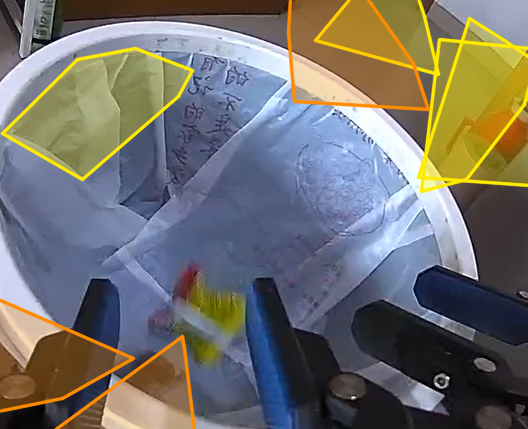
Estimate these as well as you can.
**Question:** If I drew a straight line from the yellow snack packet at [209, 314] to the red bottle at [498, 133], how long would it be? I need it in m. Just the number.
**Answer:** 0.939

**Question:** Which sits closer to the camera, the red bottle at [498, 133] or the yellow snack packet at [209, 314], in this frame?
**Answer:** yellow snack packet

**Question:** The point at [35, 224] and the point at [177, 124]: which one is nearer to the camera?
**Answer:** point at [35, 224]

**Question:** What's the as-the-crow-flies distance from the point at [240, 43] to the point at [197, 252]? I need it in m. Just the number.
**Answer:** 0.151

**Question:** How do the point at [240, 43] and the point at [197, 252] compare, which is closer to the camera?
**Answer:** point at [240, 43]

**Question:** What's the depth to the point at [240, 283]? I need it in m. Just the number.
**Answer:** 0.346

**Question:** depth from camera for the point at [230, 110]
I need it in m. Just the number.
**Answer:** 0.318

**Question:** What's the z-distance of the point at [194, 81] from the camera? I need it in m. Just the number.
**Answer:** 0.297

